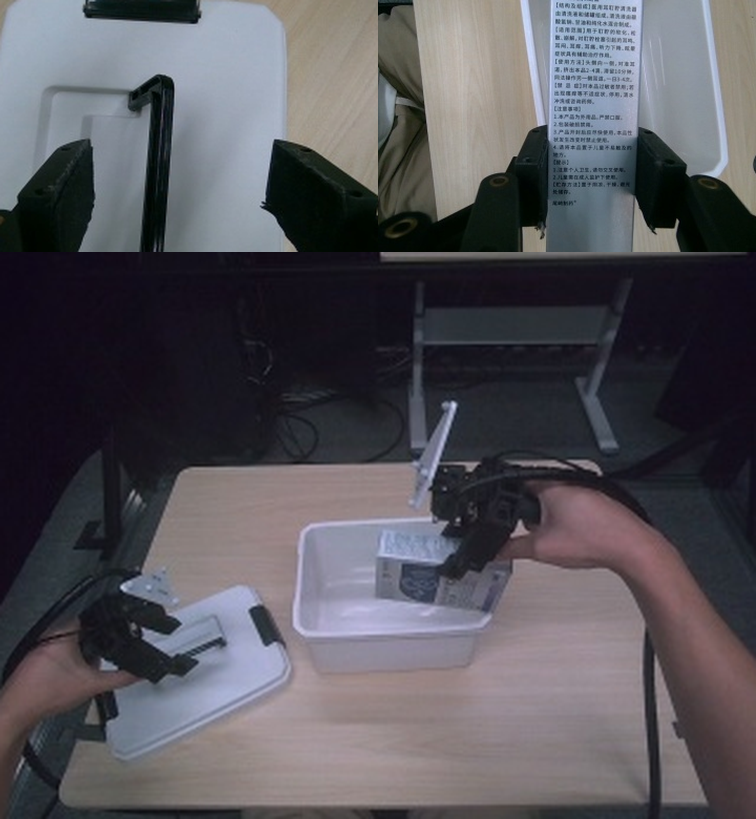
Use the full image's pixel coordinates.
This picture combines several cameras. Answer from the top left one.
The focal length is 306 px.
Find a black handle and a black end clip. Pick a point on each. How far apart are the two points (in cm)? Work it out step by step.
Black handle: pixel (159, 184), depth ≈ 12.9 cm
Black end clip: pixel (141, 4), depth ≈ 18.1 cm
Offset in the image plane ≈ 9.9 cm
Depth offset = 18.1 - 12.9 = 5.2 cm
Straight-line distance = √(offset in the image plane² + depth offset²) = √(9.9² + 5.2²) = 11.2 cm
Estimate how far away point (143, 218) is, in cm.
13.4
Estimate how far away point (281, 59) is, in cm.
17.9
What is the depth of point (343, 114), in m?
0.20
